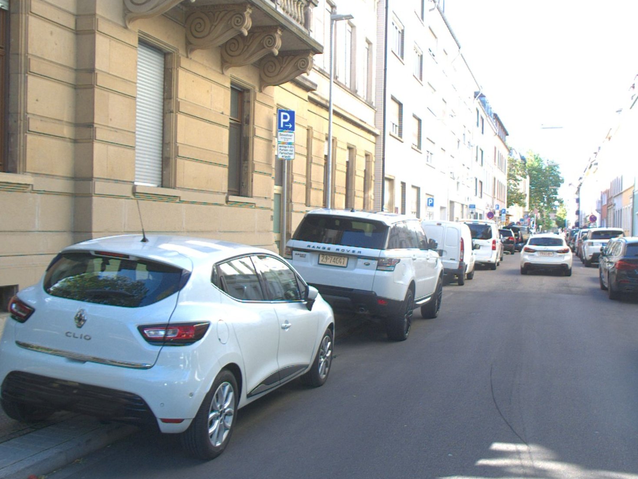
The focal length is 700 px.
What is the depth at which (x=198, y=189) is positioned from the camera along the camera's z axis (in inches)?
466

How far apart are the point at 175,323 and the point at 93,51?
18.9 feet

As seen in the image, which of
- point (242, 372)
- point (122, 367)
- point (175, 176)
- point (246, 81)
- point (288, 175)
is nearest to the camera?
point (122, 367)

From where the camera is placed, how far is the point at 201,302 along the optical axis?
491 centimetres

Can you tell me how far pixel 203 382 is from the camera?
4.68 m

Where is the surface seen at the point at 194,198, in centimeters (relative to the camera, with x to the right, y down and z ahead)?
(-207, -65, 1175)

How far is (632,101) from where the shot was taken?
159 feet

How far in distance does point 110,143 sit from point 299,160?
27.0 ft

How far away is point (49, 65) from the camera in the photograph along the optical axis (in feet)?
28.8

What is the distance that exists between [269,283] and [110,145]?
4.58 m

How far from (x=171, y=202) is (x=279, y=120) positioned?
4.29 meters

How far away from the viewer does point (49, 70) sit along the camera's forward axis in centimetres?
877

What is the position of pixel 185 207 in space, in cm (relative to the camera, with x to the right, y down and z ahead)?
(-218, -49, 1150)

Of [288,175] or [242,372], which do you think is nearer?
[242,372]

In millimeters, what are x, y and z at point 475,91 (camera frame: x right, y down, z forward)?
(12671, -11411, 56747)

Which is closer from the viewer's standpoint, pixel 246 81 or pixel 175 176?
pixel 175 176

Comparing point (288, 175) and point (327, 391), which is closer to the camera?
point (327, 391)

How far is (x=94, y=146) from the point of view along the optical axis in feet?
30.2

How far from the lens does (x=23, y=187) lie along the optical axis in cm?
837

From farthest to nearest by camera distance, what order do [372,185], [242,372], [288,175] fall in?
[372,185], [288,175], [242,372]

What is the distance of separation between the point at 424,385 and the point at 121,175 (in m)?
5.08

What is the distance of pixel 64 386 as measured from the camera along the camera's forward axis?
15.6 ft

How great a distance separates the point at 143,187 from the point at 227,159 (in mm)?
2822
